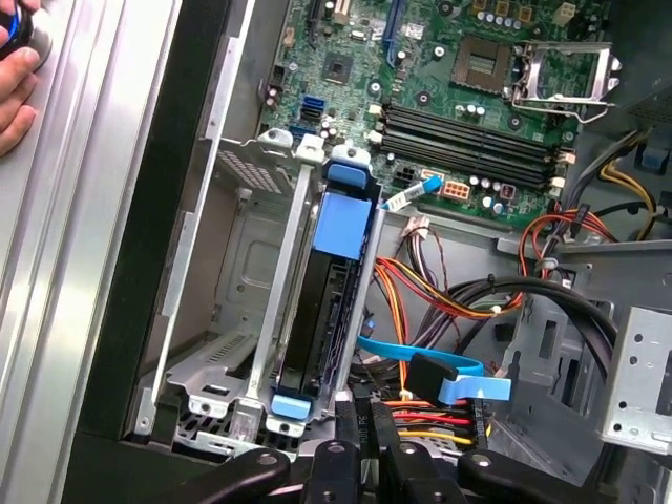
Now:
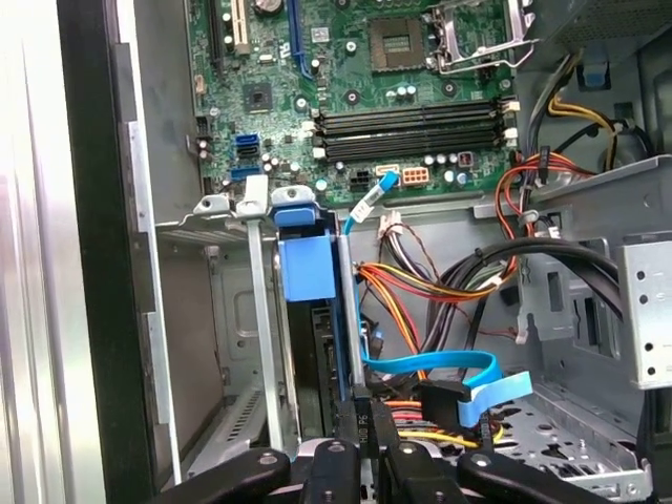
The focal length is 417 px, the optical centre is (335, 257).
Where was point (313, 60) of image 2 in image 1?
[400, 51]
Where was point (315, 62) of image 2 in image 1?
[401, 54]
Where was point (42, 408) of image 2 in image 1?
[38, 282]
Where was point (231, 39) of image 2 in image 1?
[332, 5]
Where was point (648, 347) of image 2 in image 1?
[622, 404]
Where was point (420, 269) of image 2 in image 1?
[431, 276]
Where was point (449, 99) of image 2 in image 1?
[512, 132]
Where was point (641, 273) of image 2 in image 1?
[639, 336]
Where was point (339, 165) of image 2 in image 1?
[390, 156]
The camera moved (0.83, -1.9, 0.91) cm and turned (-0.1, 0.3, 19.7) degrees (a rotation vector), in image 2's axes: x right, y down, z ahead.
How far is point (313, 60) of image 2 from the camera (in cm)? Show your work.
Match in image 1: (400, 51)
Lens distortion: small
With the camera's turn undone = (400, 51) rotated by (0.1, -0.3, -19.7) degrees = (324, 41)
Disparity in y = 41 - 60 = -19 px
Pixels from centre = 41 - 257 = -216 px
Depth = (focal length · move down - pixels from centre · move ahead) / disparity = (417 · (-1.9) - (-216) · 0.91) / (-19) = (-792.3 - (-196.56)) / (-19) = -595.74 / (-19) = 31.4 cm
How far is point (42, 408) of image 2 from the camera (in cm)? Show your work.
Match in image 1: (38, 282)
Lens distortion: small
With the camera's turn undone = (38, 282) rotated by (0.1, -0.3, -19.7) degrees = (61, 381)
Disparity in y = 381 - 408 = -27 px
Pixels from centre = 381 - 257 = 124 px
Depth = (focal length · move down - pixels from centre · move ahead) / disparity = (417 · (-1.9) - 124 · 0.91) / (-27) = (-792.3 - 112.84) / (-27) = -905.14 / (-27) = 33.5 cm
